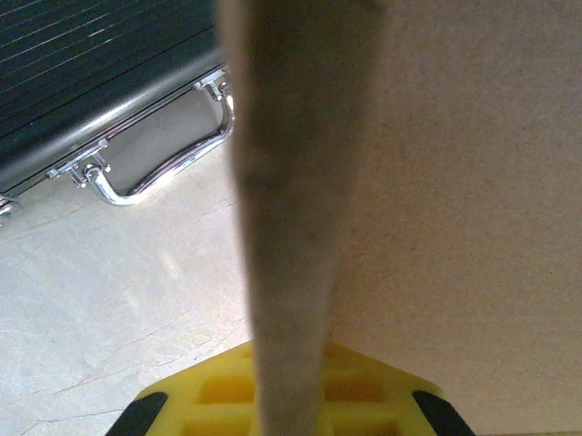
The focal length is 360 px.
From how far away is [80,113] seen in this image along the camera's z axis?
157mm

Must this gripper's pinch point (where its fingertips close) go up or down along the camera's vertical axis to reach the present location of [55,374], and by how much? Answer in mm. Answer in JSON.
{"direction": "down", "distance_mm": 56}

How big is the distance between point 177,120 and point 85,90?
0.08 meters

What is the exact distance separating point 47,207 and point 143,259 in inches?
2.42

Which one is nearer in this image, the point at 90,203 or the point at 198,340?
the point at 90,203

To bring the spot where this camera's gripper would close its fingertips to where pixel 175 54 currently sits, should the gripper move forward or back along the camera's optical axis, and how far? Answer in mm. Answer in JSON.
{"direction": "forward", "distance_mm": 81}

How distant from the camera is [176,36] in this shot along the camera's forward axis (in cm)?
17.4

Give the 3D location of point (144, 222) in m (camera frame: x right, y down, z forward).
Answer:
(-0.091, 0.002, 0.229)

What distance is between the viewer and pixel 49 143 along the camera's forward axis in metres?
0.15

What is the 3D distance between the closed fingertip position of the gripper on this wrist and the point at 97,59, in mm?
151

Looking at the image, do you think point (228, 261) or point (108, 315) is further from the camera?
point (228, 261)

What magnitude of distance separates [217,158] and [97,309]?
0.12 m

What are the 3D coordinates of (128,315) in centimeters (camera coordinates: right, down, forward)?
(-10.0, 6.1, 22.5)

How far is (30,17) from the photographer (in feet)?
0.48

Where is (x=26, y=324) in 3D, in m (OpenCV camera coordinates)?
(-0.147, 0.060, 0.201)

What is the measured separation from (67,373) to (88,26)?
0.623 ft

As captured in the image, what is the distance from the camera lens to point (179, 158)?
229 millimetres

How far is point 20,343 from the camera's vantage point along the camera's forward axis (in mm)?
199

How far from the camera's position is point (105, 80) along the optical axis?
0.16 meters

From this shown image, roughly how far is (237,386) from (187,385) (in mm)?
11

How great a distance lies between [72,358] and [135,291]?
5.1 centimetres

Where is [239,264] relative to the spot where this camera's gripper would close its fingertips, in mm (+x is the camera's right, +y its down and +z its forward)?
(-34, -2, 166)

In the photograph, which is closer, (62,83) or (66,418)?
(62,83)

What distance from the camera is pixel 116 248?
0.728ft

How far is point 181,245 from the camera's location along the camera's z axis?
0.24 m
